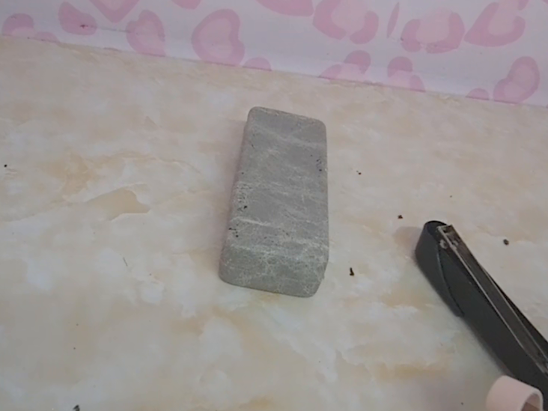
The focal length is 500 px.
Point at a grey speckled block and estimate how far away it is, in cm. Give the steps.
Location: (275, 236)
Edge pixels: (232, 193), (327, 210)
Size in pixels = sqrt((327 - 232)^2 + (210 - 193)^2) = 97 px
Physical size ≈ 6.4 cm
Distance from the camera = focal length * physical size / size in pixels = 500 * 6.4 / 97 = 33.0 cm
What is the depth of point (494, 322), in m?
0.31
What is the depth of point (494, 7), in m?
0.57
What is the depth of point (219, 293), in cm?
31.7
